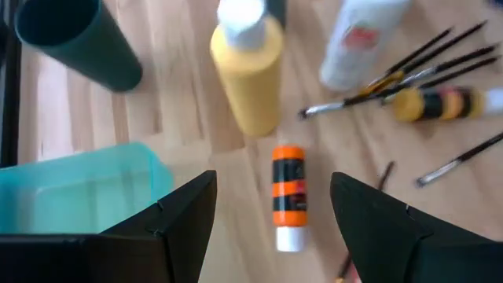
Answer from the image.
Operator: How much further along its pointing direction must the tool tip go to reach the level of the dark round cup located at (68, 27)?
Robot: 20.4 cm
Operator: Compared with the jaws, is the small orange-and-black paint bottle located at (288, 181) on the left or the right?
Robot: Right
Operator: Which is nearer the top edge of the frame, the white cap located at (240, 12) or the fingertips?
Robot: The white cap located at (240, 12)
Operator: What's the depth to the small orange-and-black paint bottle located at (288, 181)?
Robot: 24.1 cm
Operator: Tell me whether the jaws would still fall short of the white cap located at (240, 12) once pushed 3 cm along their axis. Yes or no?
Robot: Yes
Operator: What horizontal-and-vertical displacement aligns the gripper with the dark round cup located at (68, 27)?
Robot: Left: 21.2 cm, up: 8.0 cm
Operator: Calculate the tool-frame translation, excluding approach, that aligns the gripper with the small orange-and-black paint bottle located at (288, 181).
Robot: Right: 2.3 cm, down: 6.1 cm
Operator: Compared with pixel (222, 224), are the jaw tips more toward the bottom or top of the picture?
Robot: Top
